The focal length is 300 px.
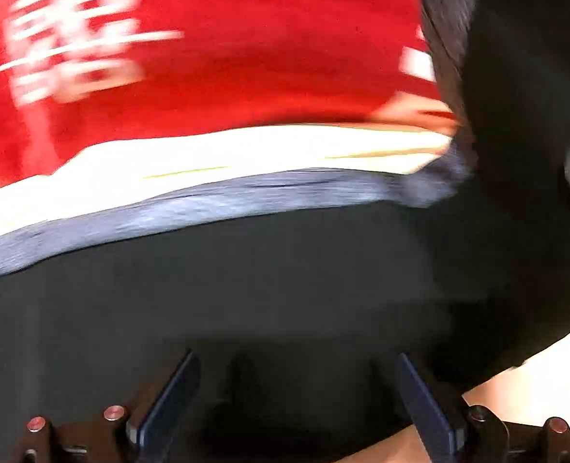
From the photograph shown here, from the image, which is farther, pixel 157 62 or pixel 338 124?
pixel 338 124

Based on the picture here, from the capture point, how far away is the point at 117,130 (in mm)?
215

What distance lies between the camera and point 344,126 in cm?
25.5

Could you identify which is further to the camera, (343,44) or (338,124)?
(338,124)

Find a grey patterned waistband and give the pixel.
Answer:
(178, 213)

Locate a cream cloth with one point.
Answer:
[246,155]

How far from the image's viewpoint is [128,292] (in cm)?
18.5

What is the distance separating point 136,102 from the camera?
197 millimetres

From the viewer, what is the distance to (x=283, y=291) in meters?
0.189

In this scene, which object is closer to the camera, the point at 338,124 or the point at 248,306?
the point at 248,306

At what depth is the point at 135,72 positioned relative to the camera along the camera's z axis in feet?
0.566

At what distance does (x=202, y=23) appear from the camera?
5.99 inches

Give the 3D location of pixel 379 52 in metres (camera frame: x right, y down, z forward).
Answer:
(0.066, -0.133, 0.181)

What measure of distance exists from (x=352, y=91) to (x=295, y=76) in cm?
4.9

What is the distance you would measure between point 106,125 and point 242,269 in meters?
0.170

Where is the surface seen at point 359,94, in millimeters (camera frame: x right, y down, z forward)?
(59, -115, 221)

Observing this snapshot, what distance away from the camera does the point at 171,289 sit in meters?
0.187

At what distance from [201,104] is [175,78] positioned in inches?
1.29

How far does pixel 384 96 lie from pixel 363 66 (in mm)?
39
